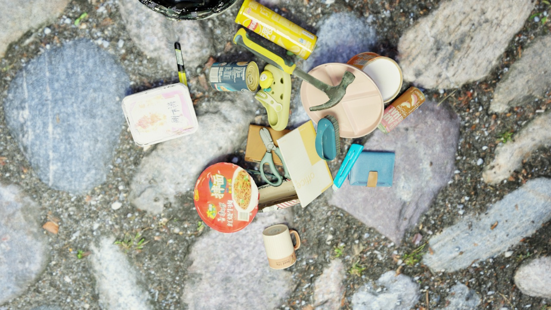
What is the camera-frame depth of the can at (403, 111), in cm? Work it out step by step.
Opposite edges: (378, 128), (421, 91)
Actual size parallel to the image plane ≈ 16.2 cm
Size in pixels = √((421 − 378)² + (128 − 91)²) = 57 px
Focal length ≈ 390 px
Depth = focal length × actual size ÷ size in pixels = 390 × 16.2 ÷ 57 = 110.8 cm
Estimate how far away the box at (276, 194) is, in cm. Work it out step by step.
Opposite edges: (258, 211), (299, 201)
Actual size parallel to the image plane ≈ 12.3 cm
Size in pixels = √((299 − 258)² + (211 − 201)²) = 42 px
Depth = focal length × actual size ÷ size in pixels = 390 × 12.3 ÷ 42 = 114.2 cm
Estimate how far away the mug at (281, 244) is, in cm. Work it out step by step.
Opposite edges: (281, 223), (281, 269)
Actual size parallel to the image plane ≈ 13.4 cm
Size in pixels = 269 − 223 = 46 px
Depth = focal length × actual size ÷ size in pixels = 390 × 13.4 ÷ 46 = 113.6 cm
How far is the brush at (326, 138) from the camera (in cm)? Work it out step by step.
Opposite edges: (326, 115), (328, 161)
Actual size parallel to the image plane ≈ 12.7 cm
Size in pixels = √((328 − 326)² + (161 − 115)²) = 46 px
Depth = focal length × actual size ÷ size in pixels = 390 × 12.7 ÷ 46 = 107.7 cm
